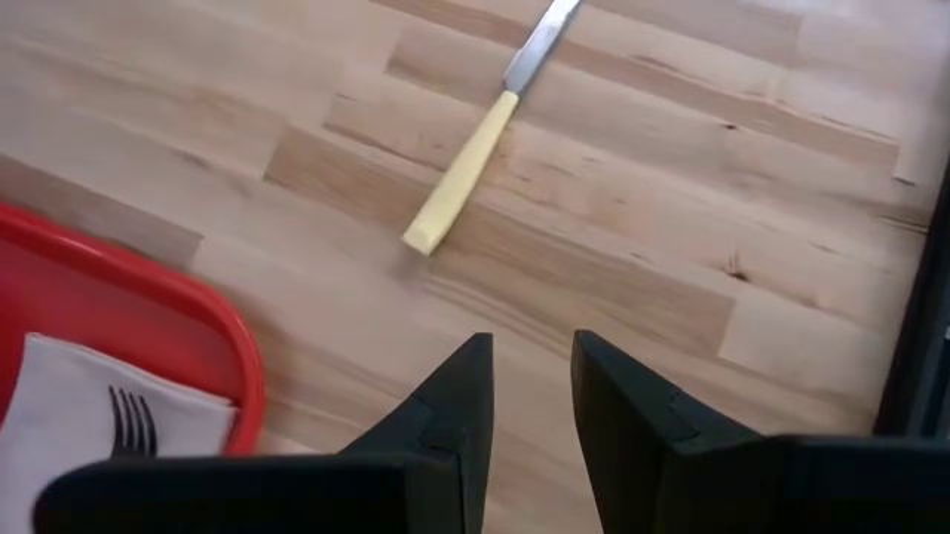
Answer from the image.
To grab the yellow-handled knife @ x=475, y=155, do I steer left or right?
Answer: left
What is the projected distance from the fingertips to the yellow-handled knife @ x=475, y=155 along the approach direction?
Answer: The yellow-handled knife @ x=475, y=155 is 7.5 in ahead.
